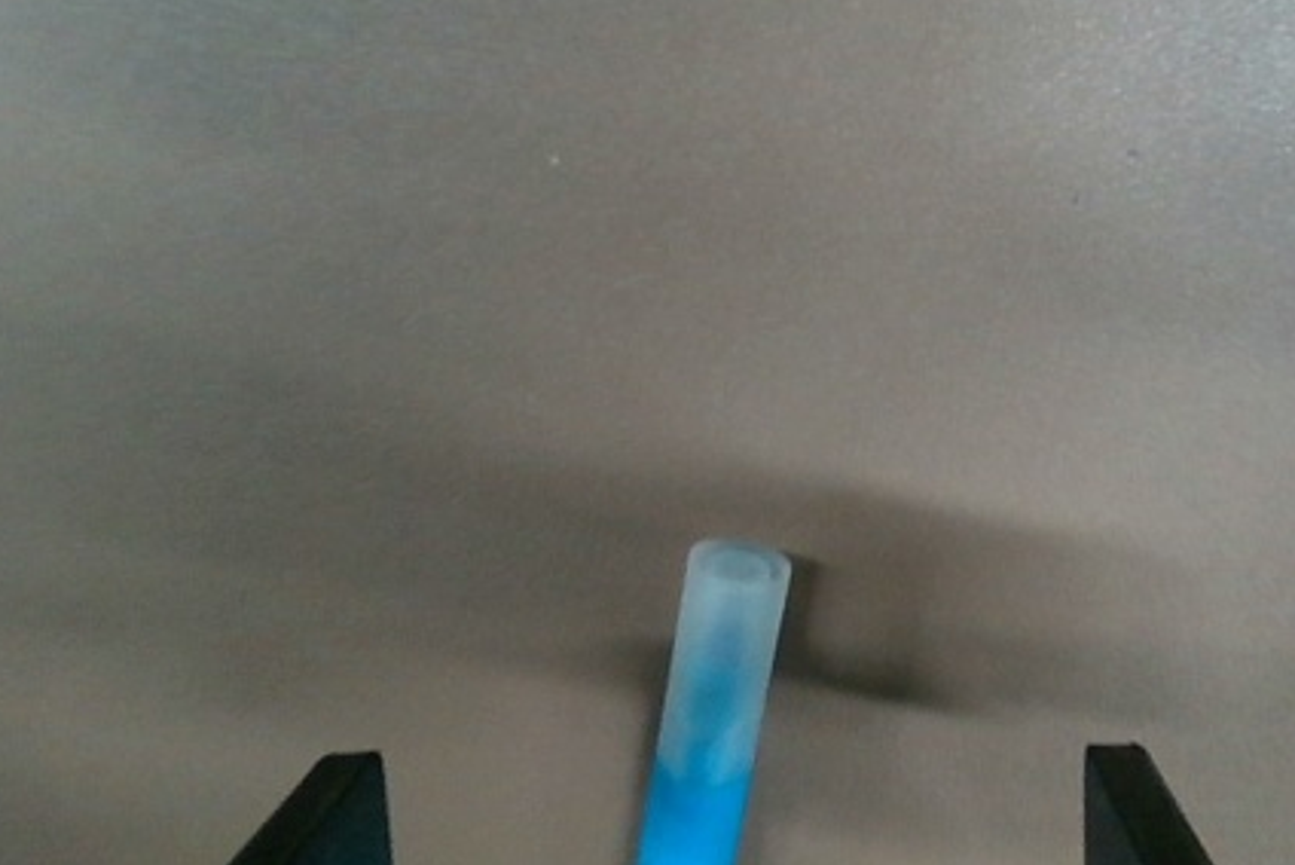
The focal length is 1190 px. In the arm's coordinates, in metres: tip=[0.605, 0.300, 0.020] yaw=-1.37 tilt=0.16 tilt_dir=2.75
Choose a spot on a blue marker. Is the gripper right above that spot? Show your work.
Blue marker: at (691, 808)
Going straight down, the gripper lands at: (753, 709)
Error right in the picture ≈ -0.010 m
Error up in the picture ≈ -0.016 m
Picture right, in the arm's axes = (cos(yaw), sin(yaw)) = (cos(-1.37), sin(-1.37)) = (0.199, -0.980)
Picture up, in the arm's axes = (-sin(yaw), cos(yaw)) = (0.980, 0.199)
Move = error right × picture right + error up × picture up = -0.010 × (0.199, -0.980) + (-0.016) × (0.980, 0.199) = (-0.018, 0.007) m
Goal = tip + move = (0.605, 0.300) + (-0.018, 0.007) = (0.587, 0.307) m
Distance to move = √((-0.018)² + 0.007²) = 0.019 m
Lined up (within 0.02 m)? 0.019 < 0.02, so yes
